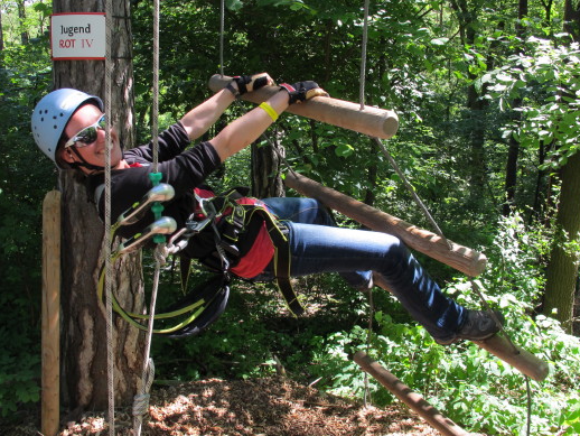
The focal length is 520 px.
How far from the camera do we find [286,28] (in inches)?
183

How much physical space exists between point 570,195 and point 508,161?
6.81 m

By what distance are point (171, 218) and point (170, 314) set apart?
1.38 ft

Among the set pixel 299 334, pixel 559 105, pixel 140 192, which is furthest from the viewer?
pixel 299 334

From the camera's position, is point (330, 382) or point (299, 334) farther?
point (299, 334)

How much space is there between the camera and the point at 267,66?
15.4 ft

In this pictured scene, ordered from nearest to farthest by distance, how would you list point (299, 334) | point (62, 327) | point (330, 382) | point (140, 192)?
point (140, 192) < point (62, 327) < point (330, 382) < point (299, 334)

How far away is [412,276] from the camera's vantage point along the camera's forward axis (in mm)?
2494

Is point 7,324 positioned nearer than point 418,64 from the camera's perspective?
Yes

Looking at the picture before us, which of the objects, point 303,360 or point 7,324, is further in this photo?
point 303,360

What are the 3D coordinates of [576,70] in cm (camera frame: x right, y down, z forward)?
(192, -100, 359)

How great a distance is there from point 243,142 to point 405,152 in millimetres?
3476

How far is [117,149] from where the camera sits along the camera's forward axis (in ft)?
6.65

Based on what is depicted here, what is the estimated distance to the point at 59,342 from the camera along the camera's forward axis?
3.12 metres

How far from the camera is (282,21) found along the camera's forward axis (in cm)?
441

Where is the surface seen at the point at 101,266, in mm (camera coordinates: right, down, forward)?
(-827, 211, 2272)

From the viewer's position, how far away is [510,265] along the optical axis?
4.82 meters

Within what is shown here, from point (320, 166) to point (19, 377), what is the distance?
9.09ft

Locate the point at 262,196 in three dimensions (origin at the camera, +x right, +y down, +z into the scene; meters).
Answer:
(-0.33, -0.25, 6.24)

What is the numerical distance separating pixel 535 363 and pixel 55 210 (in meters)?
2.54

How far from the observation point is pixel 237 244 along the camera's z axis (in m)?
2.28

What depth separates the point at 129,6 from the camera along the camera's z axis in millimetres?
2918

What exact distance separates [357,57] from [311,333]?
292 centimetres
